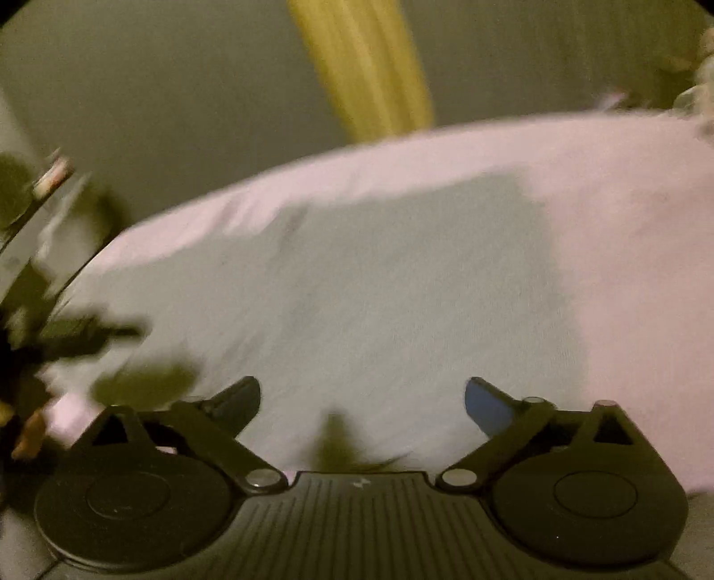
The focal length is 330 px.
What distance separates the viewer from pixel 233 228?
0.429 meters

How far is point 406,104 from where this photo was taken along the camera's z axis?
1001 millimetres

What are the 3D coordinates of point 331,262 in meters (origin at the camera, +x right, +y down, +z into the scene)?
(-0.016, -0.044, 0.324)

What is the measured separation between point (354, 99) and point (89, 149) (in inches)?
51.57

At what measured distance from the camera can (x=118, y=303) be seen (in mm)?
411

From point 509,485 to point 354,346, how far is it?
0.206 metres

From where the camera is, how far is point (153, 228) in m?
0.549

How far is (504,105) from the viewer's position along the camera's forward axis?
0.934m

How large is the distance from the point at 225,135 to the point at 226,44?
39.1 cm

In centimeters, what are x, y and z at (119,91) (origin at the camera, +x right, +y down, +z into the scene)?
(-96.5, -91.4, 91.5)

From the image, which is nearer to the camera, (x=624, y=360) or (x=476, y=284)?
(x=624, y=360)

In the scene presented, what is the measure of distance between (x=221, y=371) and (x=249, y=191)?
1.070ft

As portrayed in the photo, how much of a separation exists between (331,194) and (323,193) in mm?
15

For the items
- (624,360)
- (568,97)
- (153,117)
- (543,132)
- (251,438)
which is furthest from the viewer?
(153,117)

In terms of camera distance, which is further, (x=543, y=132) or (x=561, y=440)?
(x=543, y=132)

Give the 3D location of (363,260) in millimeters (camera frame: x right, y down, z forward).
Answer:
(14, -44, 312)

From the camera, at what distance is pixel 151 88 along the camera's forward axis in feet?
3.056

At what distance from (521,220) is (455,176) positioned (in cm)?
11.0

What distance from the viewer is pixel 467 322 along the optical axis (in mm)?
236

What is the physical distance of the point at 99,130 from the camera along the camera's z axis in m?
1.050

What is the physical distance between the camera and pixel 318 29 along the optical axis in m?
0.801

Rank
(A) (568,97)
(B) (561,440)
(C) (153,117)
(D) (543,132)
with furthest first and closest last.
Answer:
(C) (153,117) > (A) (568,97) > (D) (543,132) > (B) (561,440)

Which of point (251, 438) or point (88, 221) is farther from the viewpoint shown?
point (88, 221)
